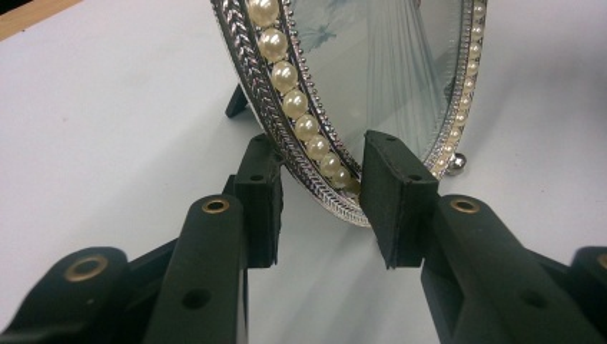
Operator: Taking pixel (269, 69) as the reference, how far behind it is pixel (55, 55) in depth in millimeters? Answer in a sentence.
Robot: I'd say 160 millimetres.
Operator: Depth estimate for pixel (364, 221), please. Use millimeters. Tell me briefly.
Robot: Around 111 millimetres.
Operator: the depth at pixel (259, 201) in millimeters? Answer in a sentence.
Robot: That's 80 millimetres.
Operator: distance from camera to pixel (191, 93) in millimeters? Answer in a sentence.
Robot: It's about 213 millimetres away.
Operator: Please tell me the depth of pixel (405, 43) as seen from the camera. Use millimeters. Tell me briefly.
Robot: About 123 millimetres.
Operator: Estimate the camera's range to pixel (252, 83). Use millimeters. Answer in a sentence.
Robot: The depth is 83 millimetres.
